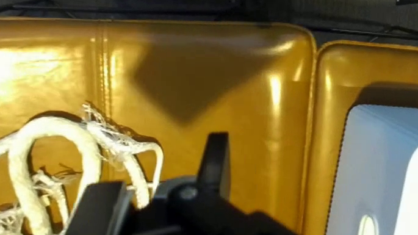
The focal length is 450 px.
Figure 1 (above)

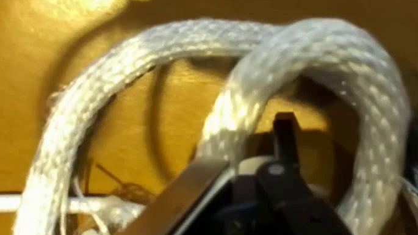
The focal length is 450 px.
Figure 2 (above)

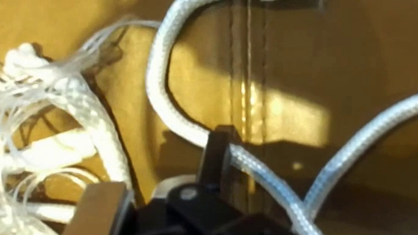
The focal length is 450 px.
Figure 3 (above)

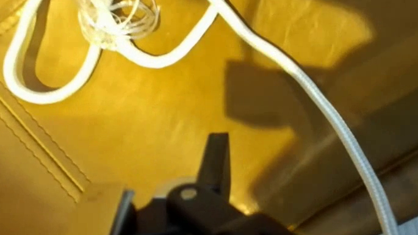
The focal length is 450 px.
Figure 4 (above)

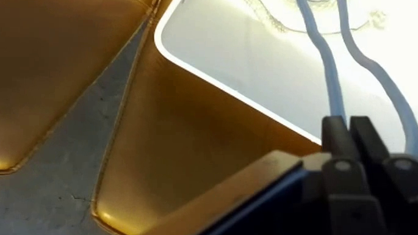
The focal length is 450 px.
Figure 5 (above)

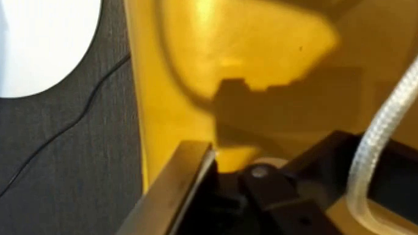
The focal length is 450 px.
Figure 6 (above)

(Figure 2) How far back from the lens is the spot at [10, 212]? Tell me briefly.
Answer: Looks like 195 millimeters.
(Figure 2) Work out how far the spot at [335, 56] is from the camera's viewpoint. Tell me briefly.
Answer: 148 millimeters from the camera.
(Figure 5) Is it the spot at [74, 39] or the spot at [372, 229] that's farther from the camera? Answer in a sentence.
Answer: I'd go with the spot at [74, 39].
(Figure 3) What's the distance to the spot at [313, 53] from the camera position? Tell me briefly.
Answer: About 147 millimeters from the camera.
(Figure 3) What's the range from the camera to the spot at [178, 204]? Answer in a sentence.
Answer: I'd estimate 113 millimeters.
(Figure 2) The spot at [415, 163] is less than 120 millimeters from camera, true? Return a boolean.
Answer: false
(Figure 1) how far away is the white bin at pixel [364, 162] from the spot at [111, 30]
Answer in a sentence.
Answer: That's roughly 290 millimeters.
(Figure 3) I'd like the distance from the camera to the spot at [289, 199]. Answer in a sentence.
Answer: That's 148 millimeters.
